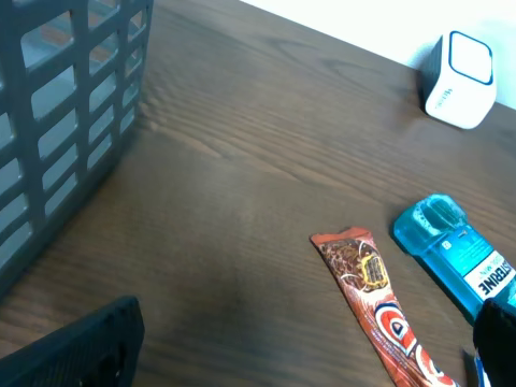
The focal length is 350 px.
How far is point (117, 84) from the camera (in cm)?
19.3
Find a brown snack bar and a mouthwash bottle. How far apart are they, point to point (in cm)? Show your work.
Brown snack bar: pixel (348, 251), depth ≈ 26.7 cm
Mouthwash bottle: pixel (472, 272), depth ≈ 27.8 cm
Gap across the image ≈ 10.2 cm
Depth gap = 27.8 − 26.7 = 1.1 cm
Straight-line distance = √(gap across the image² + depth gap²) = √(10.2² + 1.1²) = 10.3 cm
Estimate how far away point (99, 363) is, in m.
0.080
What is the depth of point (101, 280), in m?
0.211
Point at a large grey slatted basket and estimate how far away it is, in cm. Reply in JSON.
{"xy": [54, 52], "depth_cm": 12.7}
